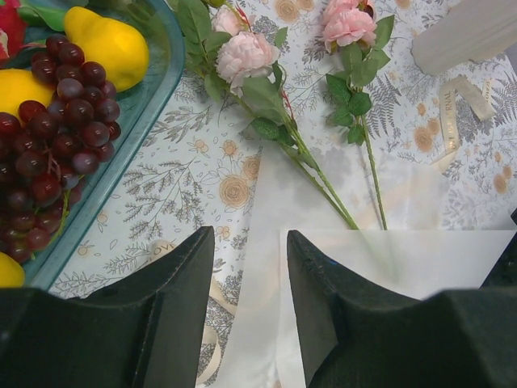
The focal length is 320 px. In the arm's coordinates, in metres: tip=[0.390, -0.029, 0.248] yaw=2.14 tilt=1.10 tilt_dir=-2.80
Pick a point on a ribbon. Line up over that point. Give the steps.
Ribbon: at (160, 246)
Going straight down, the gripper lands at: (170, 246)
Offset right in the image ≈ -0.010 m
Offset up in the image ≈ -0.001 m
Image right, in the arm's axes = (cos(yaw), sin(yaw)) = (cos(2.14), sin(2.14)) = (-0.539, 0.842)
Image up, in the arm's axes = (-sin(yaw), cos(yaw)) = (-0.842, -0.539)
Move = offset right · image right + offset up · image up = -0.010 · (-0.539, 0.842) + (-0.001) · (-0.842, -0.539) = (0.006, -0.008) m
Goal = tip + move = (0.390, -0.029) + (0.006, -0.008) = (0.396, -0.037) m
Distance to move = √(0.006² + (-0.008)²) = 0.010 m
Lined up before the move (within 0.02 m)? 0.010 < 0.02, so yes
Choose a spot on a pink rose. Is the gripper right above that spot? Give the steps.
Pink rose: at (246, 56)
Going straight down, the gripper lands at: (170, 246)
Offset right in the image ≈ 0.058 m
Offset up in the image ≈ 0.200 m
Image right, in the arm's axes = (cos(yaw), sin(yaw)) = (cos(2.14), sin(2.14)) = (-0.539, 0.842)
Image up, in the arm's axes = (-sin(yaw), cos(yaw)) = (-0.842, -0.539)
Move = offset right · image right + offset up · image up = 0.058 · (-0.539, 0.842) + 0.200 · (-0.842, -0.539) = (-0.200, -0.059) m
Goal = tip + move = (0.390, -0.029) + (-0.200, -0.059) = (0.190, -0.088) m
Distance to move = √((-0.200)² + (-0.059)²) = 0.209 m
Lined up (within 0.02 m)? 0.209 ≥ 0.02, so no
